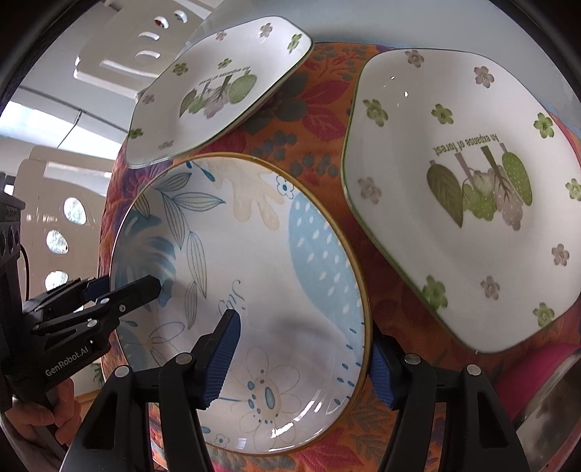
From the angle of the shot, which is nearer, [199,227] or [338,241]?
[338,241]

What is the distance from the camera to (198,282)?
0.138 m

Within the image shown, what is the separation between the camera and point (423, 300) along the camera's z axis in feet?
0.265

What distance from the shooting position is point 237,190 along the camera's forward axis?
0.114m

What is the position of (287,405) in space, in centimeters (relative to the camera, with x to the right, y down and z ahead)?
(-0.3, 8.7, 10.9)

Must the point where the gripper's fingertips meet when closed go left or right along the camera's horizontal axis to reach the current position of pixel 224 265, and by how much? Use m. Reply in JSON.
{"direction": "left", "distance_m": 0.042}

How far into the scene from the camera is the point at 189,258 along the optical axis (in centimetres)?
13.9

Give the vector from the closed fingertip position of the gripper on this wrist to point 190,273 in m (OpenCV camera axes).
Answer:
(-0.070, -0.024, 0.011)

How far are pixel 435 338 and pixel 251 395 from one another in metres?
0.118

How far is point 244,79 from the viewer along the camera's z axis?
0.512ft

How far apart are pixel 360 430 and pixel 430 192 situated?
160mm

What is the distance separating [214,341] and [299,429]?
0.073 m

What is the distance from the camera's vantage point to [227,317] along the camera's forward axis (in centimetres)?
9.6

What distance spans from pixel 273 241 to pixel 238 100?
0.448 feet

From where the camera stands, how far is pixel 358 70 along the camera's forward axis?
0.125m

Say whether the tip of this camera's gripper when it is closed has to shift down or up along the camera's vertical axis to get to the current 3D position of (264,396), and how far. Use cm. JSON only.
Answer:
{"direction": "down", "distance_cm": 5.0}

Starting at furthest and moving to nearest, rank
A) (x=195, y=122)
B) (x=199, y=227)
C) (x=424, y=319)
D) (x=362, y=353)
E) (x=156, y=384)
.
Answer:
1. (x=195, y=122)
2. (x=199, y=227)
3. (x=424, y=319)
4. (x=362, y=353)
5. (x=156, y=384)

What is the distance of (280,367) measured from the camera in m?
0.117

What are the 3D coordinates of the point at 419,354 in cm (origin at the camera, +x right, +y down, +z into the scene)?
(7.5, 5.8, 10.6)

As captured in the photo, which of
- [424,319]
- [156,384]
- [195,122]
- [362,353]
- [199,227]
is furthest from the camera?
[195,122]

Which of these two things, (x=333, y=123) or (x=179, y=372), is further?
(x=333, y=123)

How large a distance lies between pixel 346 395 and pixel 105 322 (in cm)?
13.5

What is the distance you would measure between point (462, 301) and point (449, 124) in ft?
0.361

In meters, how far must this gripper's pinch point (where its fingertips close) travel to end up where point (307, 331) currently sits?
0.020

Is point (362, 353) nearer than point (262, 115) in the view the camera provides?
Yes

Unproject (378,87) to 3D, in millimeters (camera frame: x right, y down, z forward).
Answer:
(50, -98, 95)

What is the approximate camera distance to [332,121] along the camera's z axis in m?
0.128
